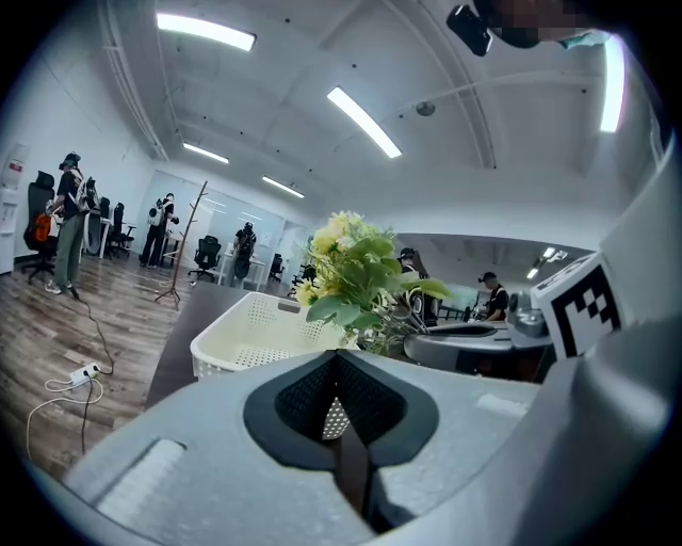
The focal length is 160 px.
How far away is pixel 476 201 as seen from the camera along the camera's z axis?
1.934m

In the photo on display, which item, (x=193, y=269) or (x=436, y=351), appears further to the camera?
(x=193, y=269)

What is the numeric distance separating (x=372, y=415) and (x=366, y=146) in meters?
3.698

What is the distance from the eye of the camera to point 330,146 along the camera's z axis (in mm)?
3016

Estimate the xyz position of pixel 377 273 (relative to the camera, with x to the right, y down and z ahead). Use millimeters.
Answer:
(45, 4, 172)

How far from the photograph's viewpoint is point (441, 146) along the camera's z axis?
201.9cm

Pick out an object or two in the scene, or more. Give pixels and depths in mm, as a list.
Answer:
- basket (249, 333): 428 mm
- flowers (357, 279): 178 mm

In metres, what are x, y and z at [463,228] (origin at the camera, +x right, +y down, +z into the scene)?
(1.954, -0.641, 2.076)

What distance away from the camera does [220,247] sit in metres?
3.278

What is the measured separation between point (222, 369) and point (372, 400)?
167mm

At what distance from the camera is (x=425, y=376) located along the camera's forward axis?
0.062 meters

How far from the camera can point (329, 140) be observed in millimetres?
2840

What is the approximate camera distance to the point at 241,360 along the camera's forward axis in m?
0.321

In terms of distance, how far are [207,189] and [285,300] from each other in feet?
16.722

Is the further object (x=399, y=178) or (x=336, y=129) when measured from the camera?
(x=399, y=178)

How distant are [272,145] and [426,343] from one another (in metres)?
4.924

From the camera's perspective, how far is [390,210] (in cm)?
323.8
